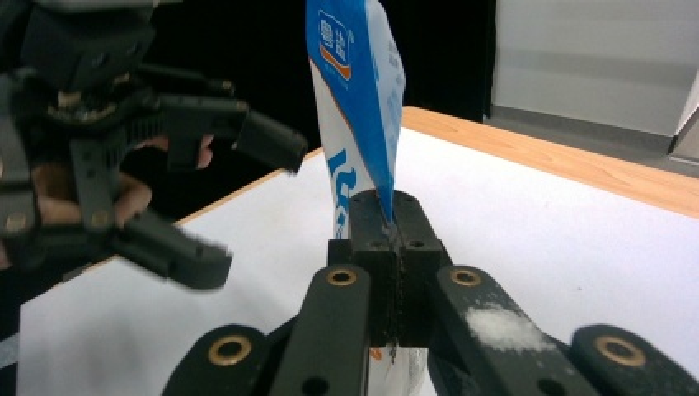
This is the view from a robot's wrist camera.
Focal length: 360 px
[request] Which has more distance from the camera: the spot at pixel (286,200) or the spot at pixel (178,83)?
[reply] Between the spot at pixel (178,83) and the spot at pixel (286,200), the one lying at greater depth is the spot at pixel (286,200).
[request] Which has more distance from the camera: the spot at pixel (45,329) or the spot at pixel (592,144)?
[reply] Between the spot at pixel (592,144) and the spot at pixel (45,329), the one lying at greater depth is the spot at pixel (592,144).
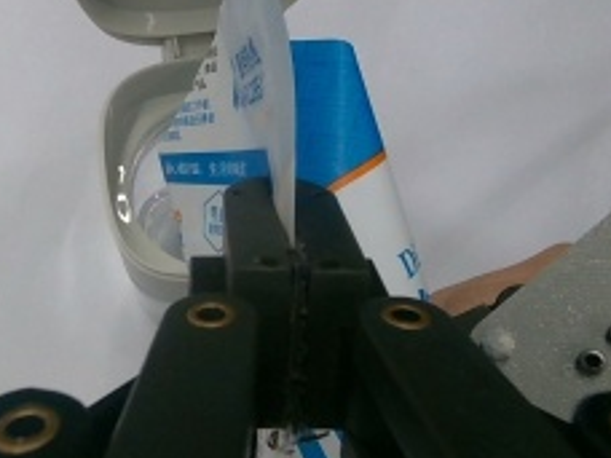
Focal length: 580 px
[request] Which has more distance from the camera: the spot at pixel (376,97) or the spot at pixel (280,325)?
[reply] Between the spot at pixel (280,325) and the spot at pixel (376,97), the one lying at greater depth is the spot at pixel (376,97).
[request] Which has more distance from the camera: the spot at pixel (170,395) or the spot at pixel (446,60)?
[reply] Between the spot at pixel (446,60) and the spot at pixel (170,395), the one lying at greater depth is the spot at pixel (446,60).
